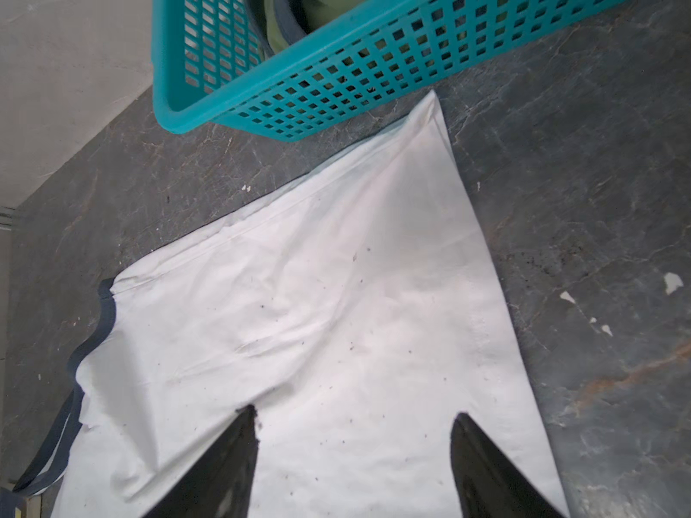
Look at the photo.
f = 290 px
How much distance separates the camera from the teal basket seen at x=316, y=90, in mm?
198 mm
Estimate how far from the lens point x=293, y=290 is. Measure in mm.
263 mm
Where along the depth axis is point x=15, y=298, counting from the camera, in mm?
568 mm
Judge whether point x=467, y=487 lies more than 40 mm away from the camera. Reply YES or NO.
YES
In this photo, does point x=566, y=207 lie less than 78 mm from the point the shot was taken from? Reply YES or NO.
NO
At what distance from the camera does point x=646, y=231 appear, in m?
0.156 m
